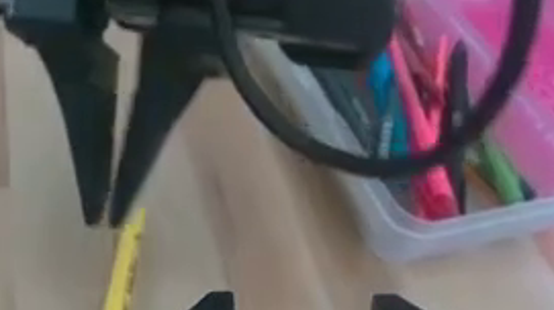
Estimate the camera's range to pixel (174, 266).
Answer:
28.4 centimeters
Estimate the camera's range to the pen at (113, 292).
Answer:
26.3 centimeters
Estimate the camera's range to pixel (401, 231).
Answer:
29.9 centimeters
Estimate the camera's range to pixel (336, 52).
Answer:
26.9 centimeters
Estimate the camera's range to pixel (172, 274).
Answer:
28.1 centimeters
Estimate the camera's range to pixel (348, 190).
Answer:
33.1 centimeters
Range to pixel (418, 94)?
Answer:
38.6 centimeters
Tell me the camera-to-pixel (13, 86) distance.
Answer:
33.3 centimeters
